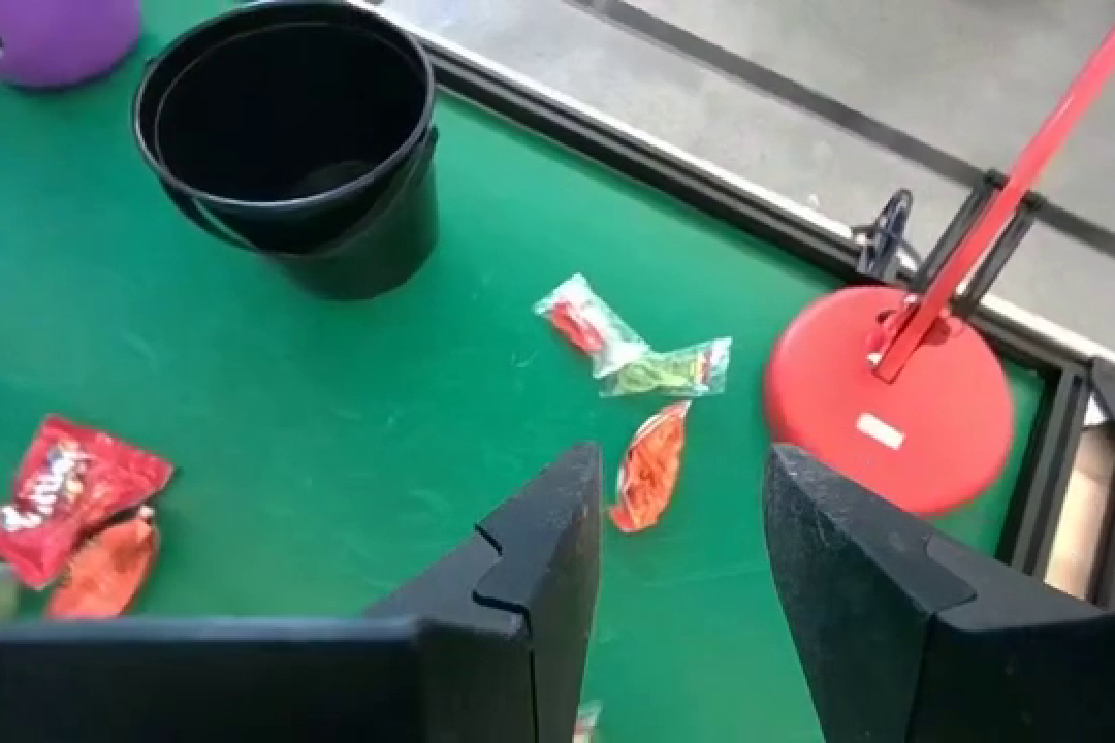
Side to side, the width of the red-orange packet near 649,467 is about 0.030 meters.
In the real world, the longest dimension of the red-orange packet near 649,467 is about 0.072 meters.
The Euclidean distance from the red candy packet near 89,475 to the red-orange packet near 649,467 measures 0.298 meters.
